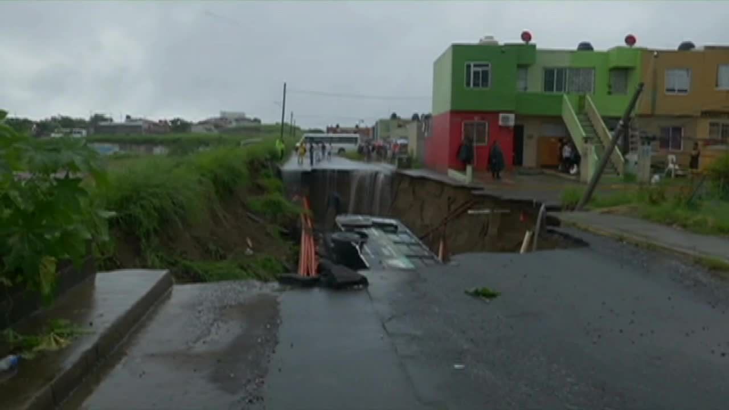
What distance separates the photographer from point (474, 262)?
11633mm

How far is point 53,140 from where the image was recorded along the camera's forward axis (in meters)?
5.12

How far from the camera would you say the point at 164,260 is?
11.7 m

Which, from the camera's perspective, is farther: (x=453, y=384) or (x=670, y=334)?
(x=670, y=334)

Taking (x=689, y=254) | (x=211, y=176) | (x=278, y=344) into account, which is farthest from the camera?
(x=211, y=176)

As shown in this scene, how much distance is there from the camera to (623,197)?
66.0 ft

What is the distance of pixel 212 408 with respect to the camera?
491cm

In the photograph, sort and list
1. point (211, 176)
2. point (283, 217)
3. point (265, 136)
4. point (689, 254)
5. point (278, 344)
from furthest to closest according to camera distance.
point (265, 136) > point (283, 217) > point (211, 176) > point (689, 254) > point (278, 344)

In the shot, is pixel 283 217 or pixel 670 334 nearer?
pixel 670 334

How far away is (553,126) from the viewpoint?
1693 inches

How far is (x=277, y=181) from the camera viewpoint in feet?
99.6

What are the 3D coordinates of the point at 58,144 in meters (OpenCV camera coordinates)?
(-2.08, -0.41, 5.08)

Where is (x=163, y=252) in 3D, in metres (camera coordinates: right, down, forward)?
(-3.21, 0.76, 11.91)

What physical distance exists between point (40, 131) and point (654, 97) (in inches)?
1576

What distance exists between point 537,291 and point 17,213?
20.5ft

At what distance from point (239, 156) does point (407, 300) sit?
18.1m

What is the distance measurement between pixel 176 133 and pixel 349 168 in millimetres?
10816

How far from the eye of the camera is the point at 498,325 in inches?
289

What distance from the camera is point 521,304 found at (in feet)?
27.5

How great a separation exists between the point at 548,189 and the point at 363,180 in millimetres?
13210

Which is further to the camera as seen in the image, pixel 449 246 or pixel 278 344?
pixel 449 246

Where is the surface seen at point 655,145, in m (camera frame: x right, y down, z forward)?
(15.90, -3.25, 40.78)

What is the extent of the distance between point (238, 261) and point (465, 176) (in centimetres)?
2041
